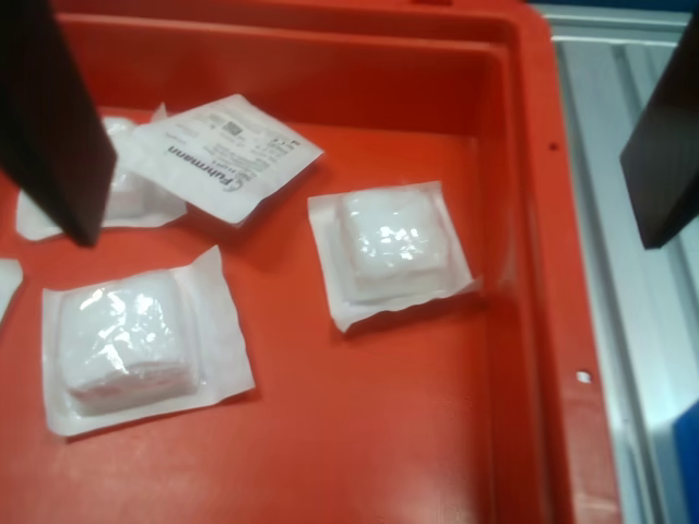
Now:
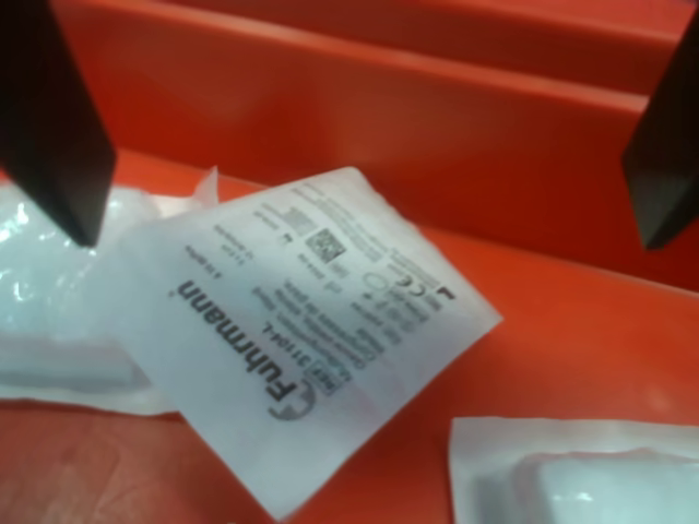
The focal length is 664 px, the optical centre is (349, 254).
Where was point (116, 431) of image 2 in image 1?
[143, 236]
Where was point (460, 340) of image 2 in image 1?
[304, 160]
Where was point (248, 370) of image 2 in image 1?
[210, 176]
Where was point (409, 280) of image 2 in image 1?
[276, 139]
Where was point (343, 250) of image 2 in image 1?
[241, 130]
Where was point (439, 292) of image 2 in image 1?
[292, 142]
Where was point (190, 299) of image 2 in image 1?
[175, 153]
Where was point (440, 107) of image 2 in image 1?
[276, 52]
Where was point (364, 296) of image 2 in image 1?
[256, 147]
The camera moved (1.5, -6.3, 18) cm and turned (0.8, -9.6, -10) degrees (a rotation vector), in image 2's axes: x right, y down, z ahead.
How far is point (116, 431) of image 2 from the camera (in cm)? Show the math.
Match in image 1: (143, 236)
Lens distortion: small
Without the rotation = (143, 236) rotated by (-0.8, 9.6, 10) degrees = (265, 221)
Disparity in y = 221 - 431 = -210 px
Pixels from centre = 221 - 254 = -33 px
Depth = (focal length * move down - pixels from centre * move ahead) / disparity = (664 * (-6.3) - (-33) * 18) / (-210) = (-4183.2 - (-594)) / (-210) = -3589.2 / (-210) = 17.1 cm
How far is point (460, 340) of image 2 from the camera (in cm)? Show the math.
Match in image 1: (304, 160)
Lens distortion: small
Without the rotation = (304, 160) rotated by (-0.8, 9.6, 10) degrees = (431, 172)
Disparity in y = 172 - 340 = -168 px
Pixels from centre = 172 - 254 = -82 px
Depth = (focal length * move down - pixels from centre * move ahead) / disparity = (664 * (-6.3) - (-82) * 18) / (-168) = (-4183.2 - (-1476)) / (-168) = -2707.2 / (-168) = 16.1 cm
